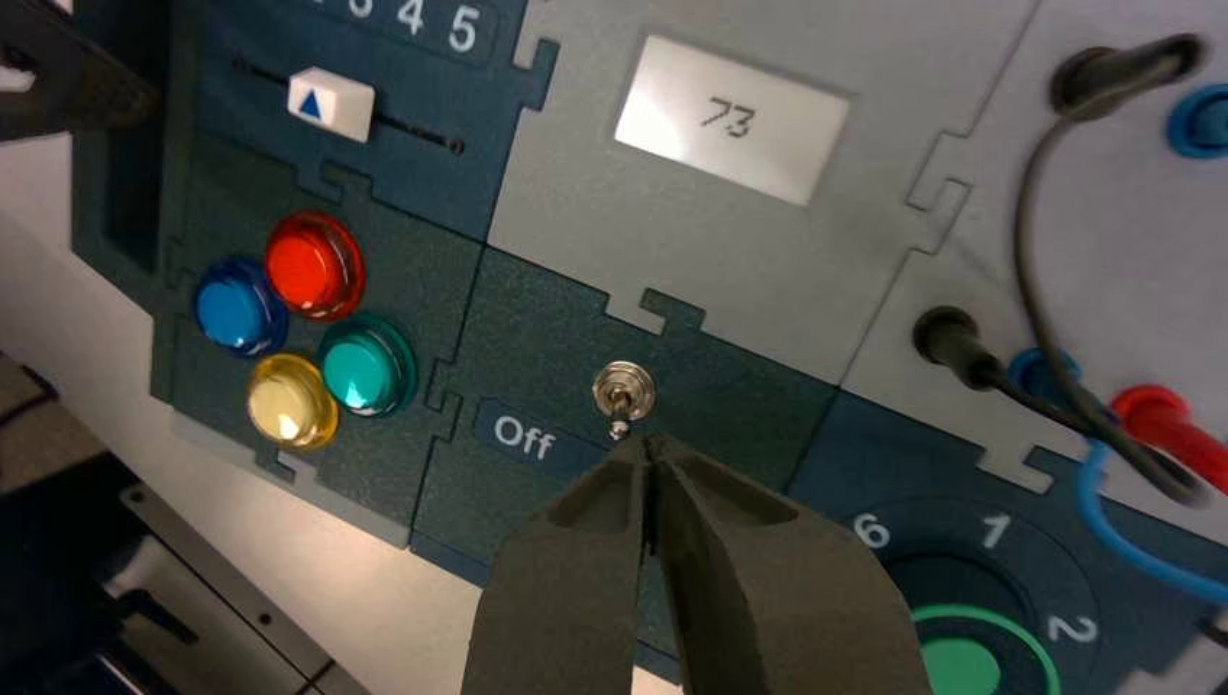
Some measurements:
A string stretched from the top switch at pixel (626, 390) to the white slider at pixel (330, 104) would measure 0.105 m.
The physical width of the top switch comes out to 0.018 m.
